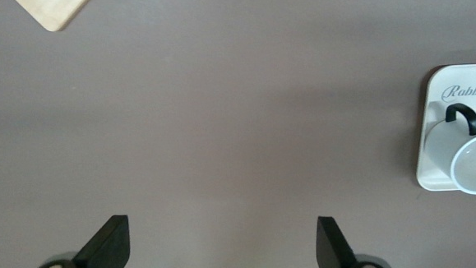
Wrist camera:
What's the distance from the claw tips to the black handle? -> Around 17.4 inches.
